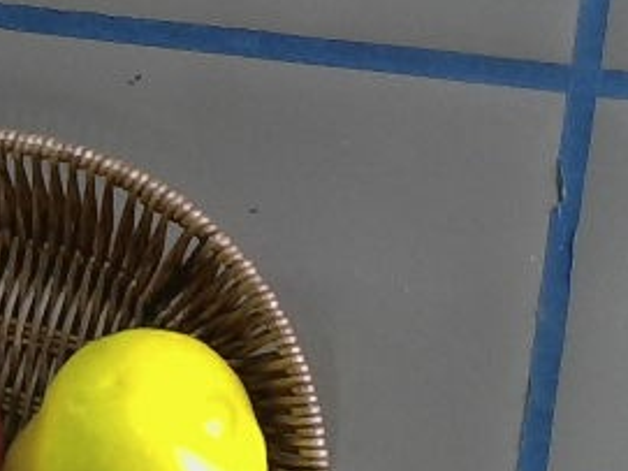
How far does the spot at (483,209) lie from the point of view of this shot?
37.8cm
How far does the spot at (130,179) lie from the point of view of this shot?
33.9cm
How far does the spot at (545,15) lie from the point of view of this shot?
37.8cm
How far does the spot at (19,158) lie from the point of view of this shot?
34.6cm
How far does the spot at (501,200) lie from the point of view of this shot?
37.7cm
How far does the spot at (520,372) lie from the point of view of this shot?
37.6cm
